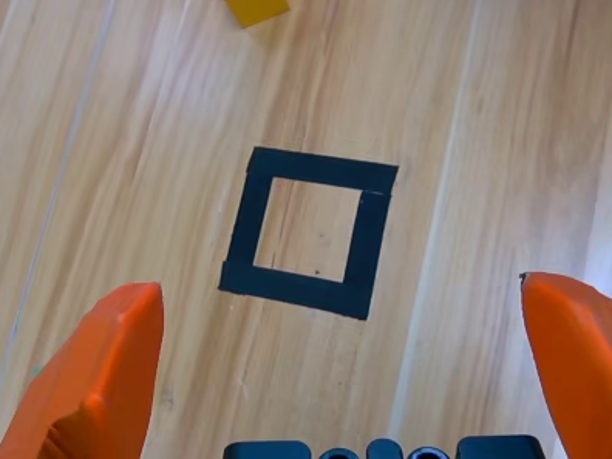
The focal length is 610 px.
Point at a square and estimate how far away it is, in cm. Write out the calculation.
Position in the image: (350, 295)
Endpoints: (292, 304), (321, 157)
Apparent size = sqrt((321 - 292)^2 + (304 - 157)^2) = 150 px
True size ≈ 10.0 cm
Distance = focal length * true size / apparent size = 610 * 10.0 / 150 = 40.7 cm
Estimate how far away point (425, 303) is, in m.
0.370
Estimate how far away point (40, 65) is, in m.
0.493
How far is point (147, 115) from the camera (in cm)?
45.4
